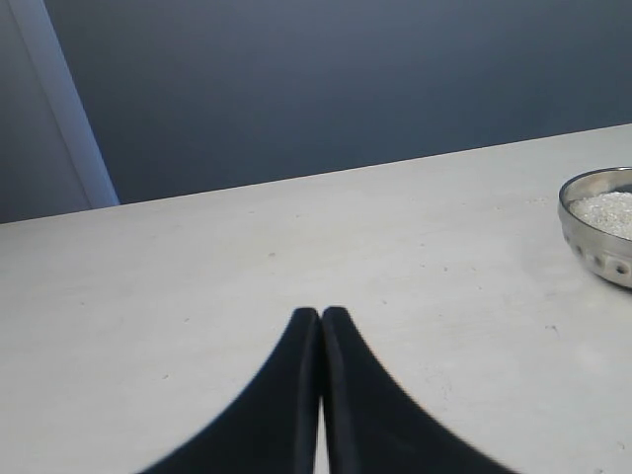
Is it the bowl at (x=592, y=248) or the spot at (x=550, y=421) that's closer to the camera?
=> The spot at (x=550, y=421).
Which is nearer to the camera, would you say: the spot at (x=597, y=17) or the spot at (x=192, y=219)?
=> The closer one is the spot at (x=192, y=219).
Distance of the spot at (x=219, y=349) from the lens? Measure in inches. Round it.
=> 16 inches, roughly.
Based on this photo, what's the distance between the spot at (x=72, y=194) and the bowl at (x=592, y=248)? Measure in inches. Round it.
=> Straight line: 34 inches.
